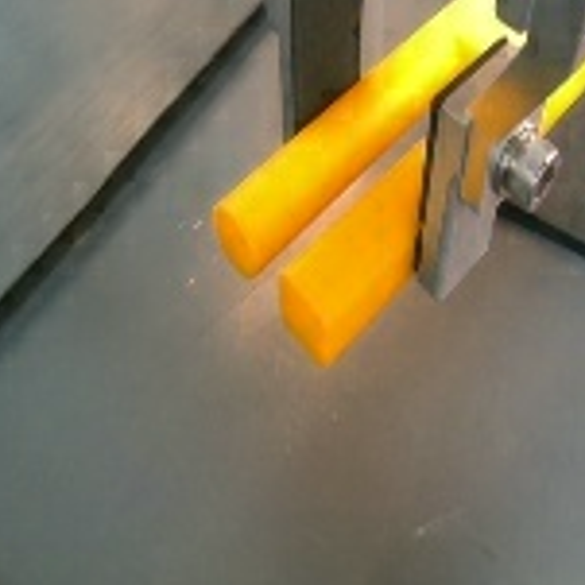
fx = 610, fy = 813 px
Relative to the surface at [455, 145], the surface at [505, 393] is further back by 117 mm.
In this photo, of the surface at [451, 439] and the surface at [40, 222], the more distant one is the surface at [40, 222].
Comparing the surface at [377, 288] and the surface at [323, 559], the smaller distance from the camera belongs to the surface at [377, 288].
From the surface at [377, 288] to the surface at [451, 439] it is 105 mm.
